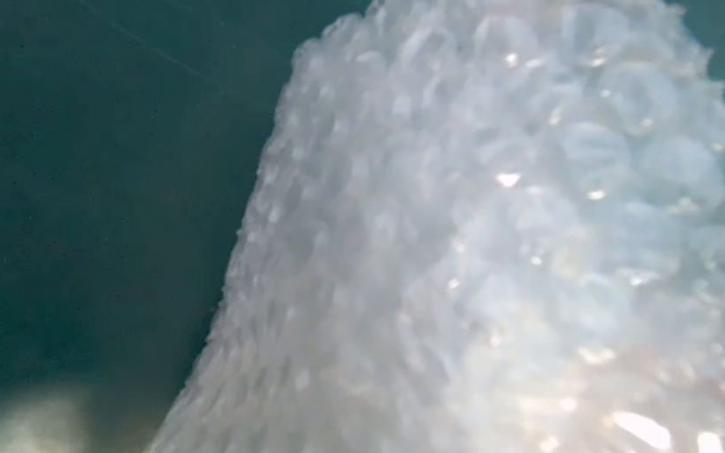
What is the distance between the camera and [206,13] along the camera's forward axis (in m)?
0.119

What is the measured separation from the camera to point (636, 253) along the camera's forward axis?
68 mm

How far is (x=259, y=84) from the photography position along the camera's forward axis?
128 millimetres

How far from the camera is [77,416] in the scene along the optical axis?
0.124 metres

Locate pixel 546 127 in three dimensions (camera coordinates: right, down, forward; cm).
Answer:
(2.0, -1.1, 6.7)

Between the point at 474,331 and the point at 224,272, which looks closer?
the point at 474,331

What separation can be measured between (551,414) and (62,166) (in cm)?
9.6

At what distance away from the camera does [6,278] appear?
0.366ft

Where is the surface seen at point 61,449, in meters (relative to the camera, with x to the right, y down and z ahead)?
(-0.063, 0.043, 0.123)

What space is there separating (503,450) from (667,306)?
23mm

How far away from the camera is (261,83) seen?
5.03 inches

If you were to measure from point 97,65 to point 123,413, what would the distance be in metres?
0.069

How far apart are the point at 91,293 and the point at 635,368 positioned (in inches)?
3.91

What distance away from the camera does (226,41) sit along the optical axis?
0.122 metres

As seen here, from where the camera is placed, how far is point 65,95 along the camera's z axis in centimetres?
10.9

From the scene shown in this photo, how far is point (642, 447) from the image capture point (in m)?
0.070

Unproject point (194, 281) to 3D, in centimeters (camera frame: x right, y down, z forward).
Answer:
(-3.8, 1.1, 13.0)
